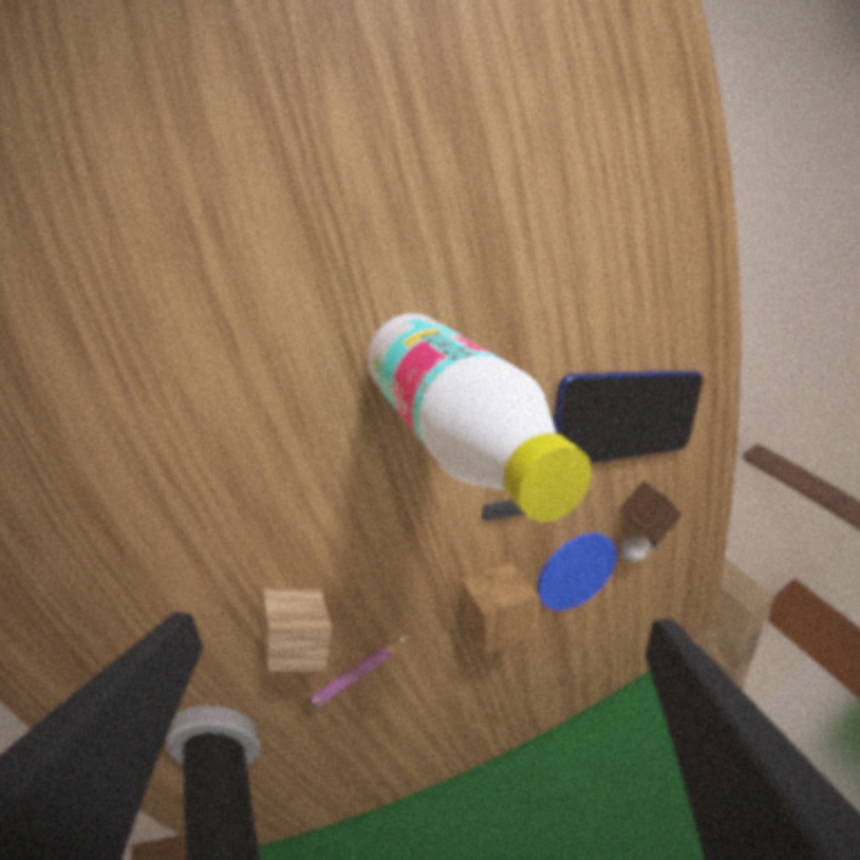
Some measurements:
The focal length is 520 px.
Prompt: Compute the up-down displacement of the marker from the gripper's pointing axis in the gripper's frame.
Response: Down 25.0 centimeters.

Prompt: How should the TCP move, along its own three axes, to reach the bottle?
Response: Right 1.7 centimeters, up 2.1 centimeters, forward 10.6 centimeters.

Prompt: What's the sideways correction so the jaws line up with the plug?
Response: Right 4.2 centimeters.

Prompt: Is the cube at x=650, y=511 beyond where the jaws end up after a 60 centimeters advance along their pointing direction? Answer yes or no.
Response: No.

Prompt: How much does the wrist need to advance for the fingertips to be even with the cube at x=294, y=630?
Response: 18.0 centimeters.

Prompt: What forward advance puts the fingertips level with the plug?
Response: 27.5 centimeters.

Prompt: How far do I need to slide sideways to line up with the cube at x=650, y=511?
Response: Right 18.1 centimeters.

